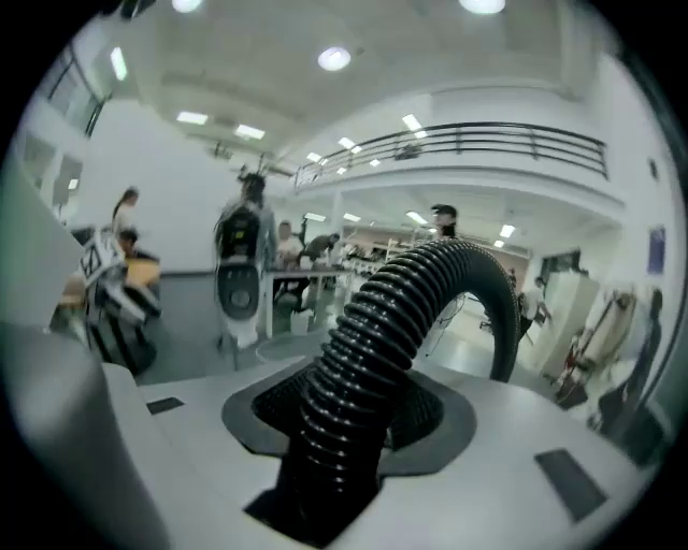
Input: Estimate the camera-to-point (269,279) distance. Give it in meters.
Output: around 1.45 metres
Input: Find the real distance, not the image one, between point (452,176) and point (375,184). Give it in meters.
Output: around 1.50 metres
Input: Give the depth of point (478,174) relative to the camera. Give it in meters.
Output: around 1.78 metres
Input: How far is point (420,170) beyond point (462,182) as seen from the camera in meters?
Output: around 0.40 metres
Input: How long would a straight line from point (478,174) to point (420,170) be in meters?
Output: around 0.97 metres
